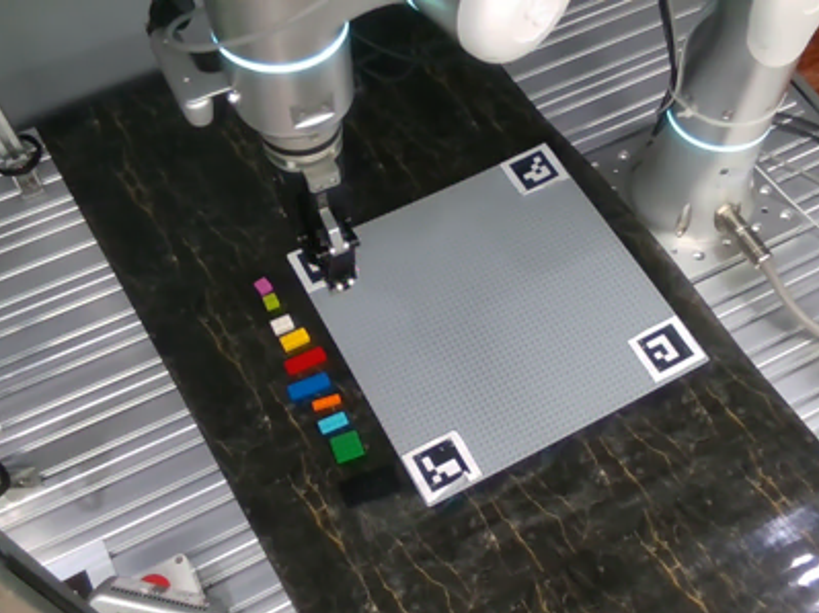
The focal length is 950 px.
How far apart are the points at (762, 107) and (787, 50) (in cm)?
8.2
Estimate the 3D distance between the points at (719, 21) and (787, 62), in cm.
8.6
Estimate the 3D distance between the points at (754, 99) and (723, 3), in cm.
11.9
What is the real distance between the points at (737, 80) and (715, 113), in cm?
5.3
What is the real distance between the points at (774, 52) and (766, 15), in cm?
6.4
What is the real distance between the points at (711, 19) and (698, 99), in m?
0.090
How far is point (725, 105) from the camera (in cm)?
101.8
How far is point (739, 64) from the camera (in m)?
0.967
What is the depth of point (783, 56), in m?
0.959
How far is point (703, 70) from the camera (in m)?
1.003
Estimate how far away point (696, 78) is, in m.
1.016
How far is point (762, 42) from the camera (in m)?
0.928
